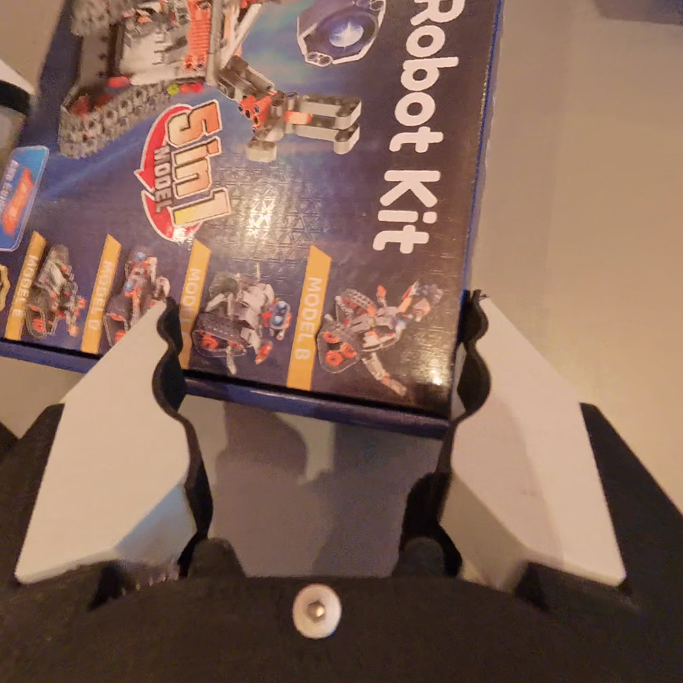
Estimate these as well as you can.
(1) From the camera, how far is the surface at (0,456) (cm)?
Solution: approx. 21.4 cm
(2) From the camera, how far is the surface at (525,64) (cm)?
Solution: approx. 19.5 cm
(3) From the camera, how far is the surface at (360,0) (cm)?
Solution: approx. 15.0 cm
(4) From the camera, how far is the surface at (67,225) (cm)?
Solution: approx. 16.5 cm
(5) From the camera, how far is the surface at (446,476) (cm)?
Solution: approx. 7.5 cm
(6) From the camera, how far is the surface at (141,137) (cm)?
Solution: approx. 16.4 cm
